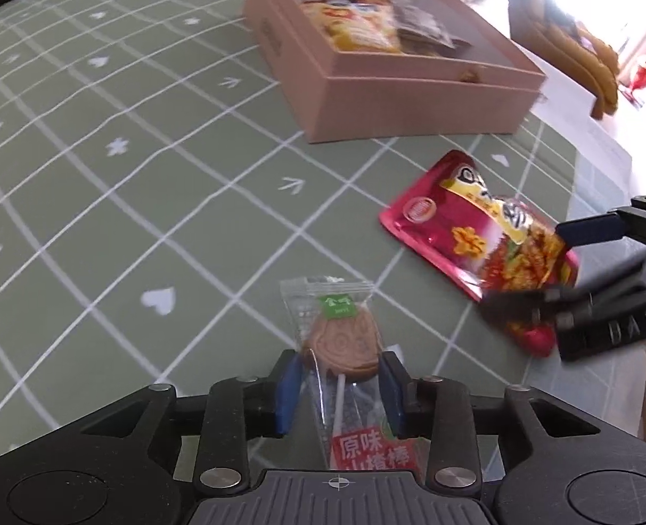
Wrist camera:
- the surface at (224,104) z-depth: 25.2 centimetres
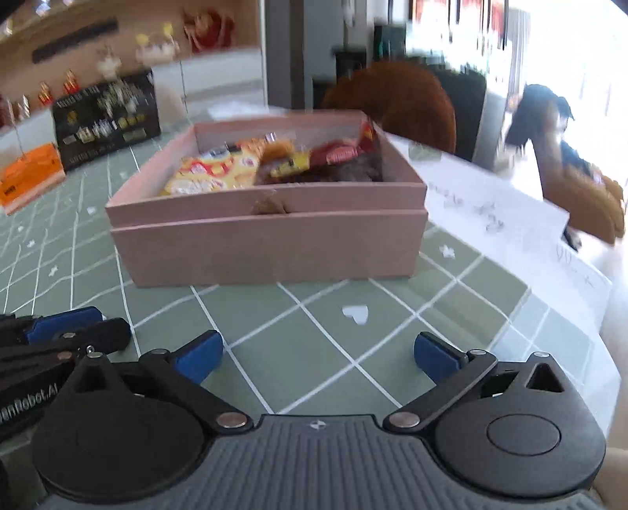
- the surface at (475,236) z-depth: 23.3 centimetres
